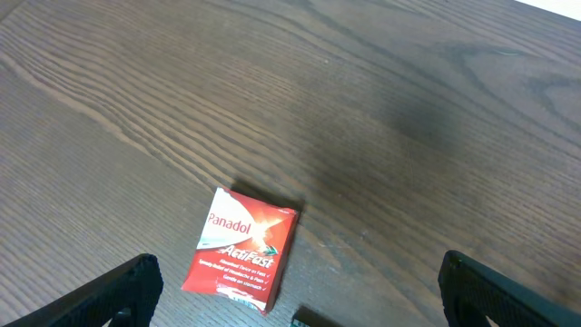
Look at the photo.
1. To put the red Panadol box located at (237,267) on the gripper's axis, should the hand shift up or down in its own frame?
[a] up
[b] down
[b] down
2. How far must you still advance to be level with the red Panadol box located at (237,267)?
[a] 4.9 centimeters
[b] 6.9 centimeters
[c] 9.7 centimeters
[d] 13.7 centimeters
[c] 9.7 centimeters
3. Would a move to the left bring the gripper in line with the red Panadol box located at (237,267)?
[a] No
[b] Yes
[b] Yes
